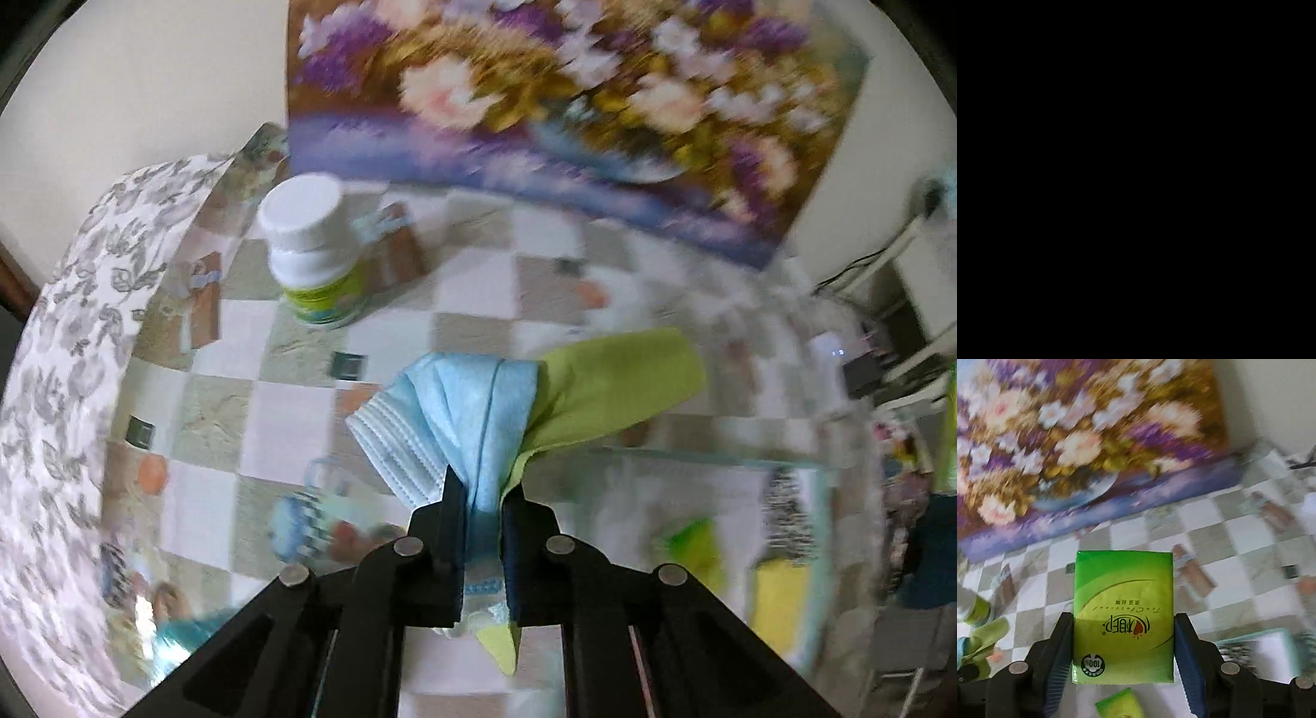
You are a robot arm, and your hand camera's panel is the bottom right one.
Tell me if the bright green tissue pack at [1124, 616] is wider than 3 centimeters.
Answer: yes
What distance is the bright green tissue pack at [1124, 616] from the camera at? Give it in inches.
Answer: 4.4
